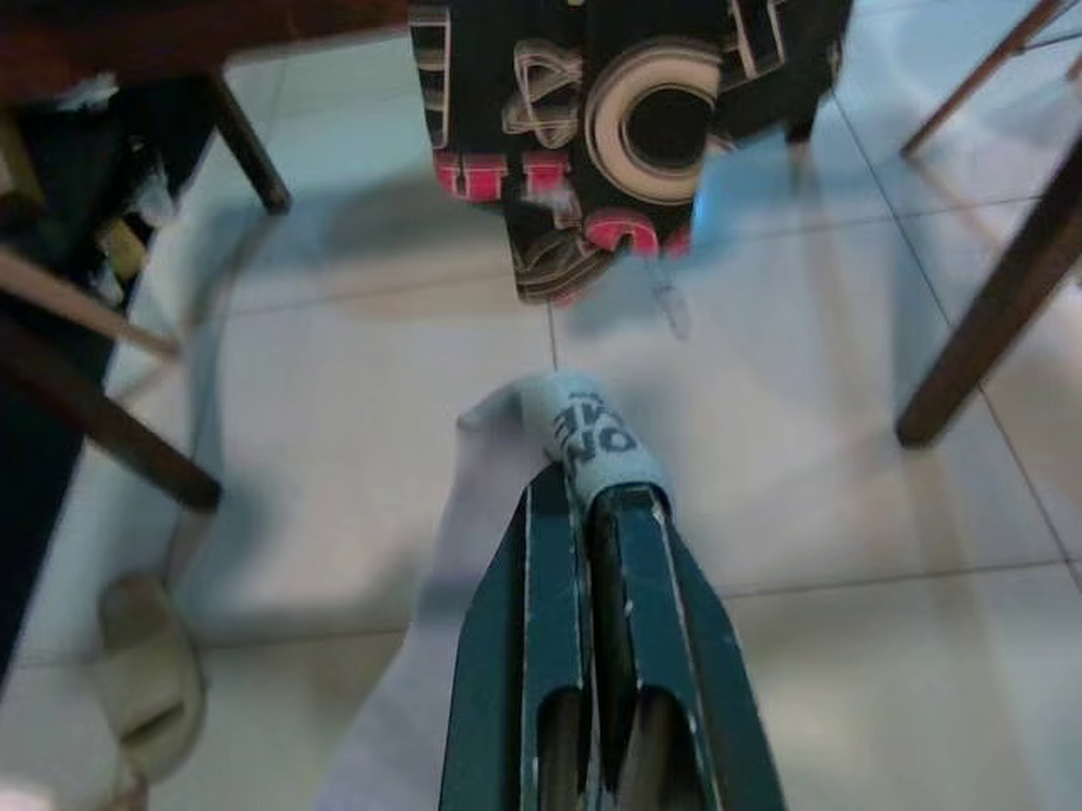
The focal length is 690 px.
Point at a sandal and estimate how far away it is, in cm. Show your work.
Position in the image: (146, 674)
Edge pixels: (128, 574), (169, 775)
Size in the image = √((169 - 128)² + (775 - 574)²) = 205 px
Physical size ≈ 25.6 cm
Depth = focal length · physical size / size in the image = 690 · 25.6 / 205 = 86.2 cm
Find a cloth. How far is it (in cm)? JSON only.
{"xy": [580, 436], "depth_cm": 9.6}
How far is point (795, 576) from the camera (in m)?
0.820
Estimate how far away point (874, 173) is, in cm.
113.2
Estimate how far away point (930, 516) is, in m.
0.838
